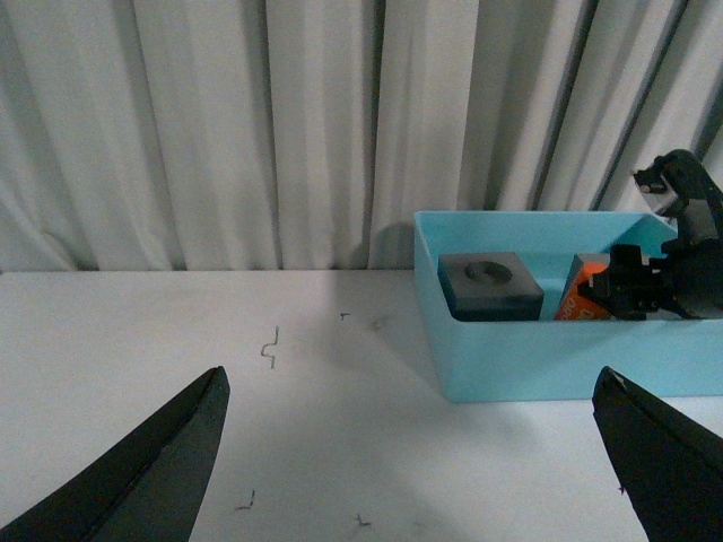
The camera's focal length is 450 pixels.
Prompt: What is the direct line distance between the bare tabletop seen at (296,412) and pixel (244,465)? No need to be exact.
Response: approx 7 centimeters

Prompt: What is the direct line distance between pixel (97,416) and pixel (433,409)? No need to be exact.
Response: approx 32 centimeters

Prompt: What is the direct line distance between pixel (173,330) and pixel (69,358)? No need to be exact.
Response: approx 11 centimeters

Prompt: What is the direct line distance between pixel (436,468) and pixel (445,400)? No need to be exact.
Response: approx 8 centimeters

Prompt: The bare tabletop seen at (296,412) — depth? No need to be exact.
Response: Looks like 43 centimeters.

Prompt: What is the depth value of pixel (244,465)? No need to be exact.
Response: It's 38 centimeters away.

Prompt: Please report the distance between the lens and pixel (69,358). No need to be exact.
Response: Roughly 48 centimeters from the viewpoint.

